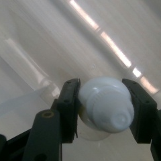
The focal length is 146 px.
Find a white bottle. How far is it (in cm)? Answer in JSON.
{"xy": [106, 106], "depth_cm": 6.9}
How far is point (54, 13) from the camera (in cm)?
16.1
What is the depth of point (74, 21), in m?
0.161
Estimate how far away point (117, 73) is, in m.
0.167
